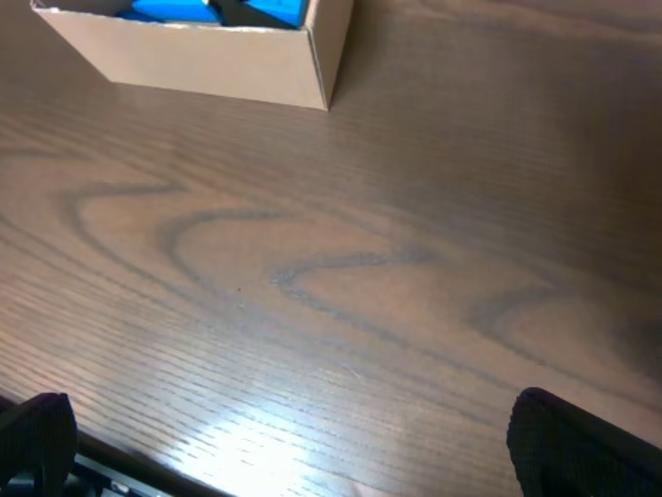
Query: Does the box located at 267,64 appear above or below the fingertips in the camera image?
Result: The box located at 267,64 appears above the fingertips in the camera image.
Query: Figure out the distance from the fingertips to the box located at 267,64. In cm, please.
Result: I'd put it at 26.0cm.
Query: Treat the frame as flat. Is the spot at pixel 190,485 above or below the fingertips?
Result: The spot at pixel 190,485 appears below the fingertips in the frame.
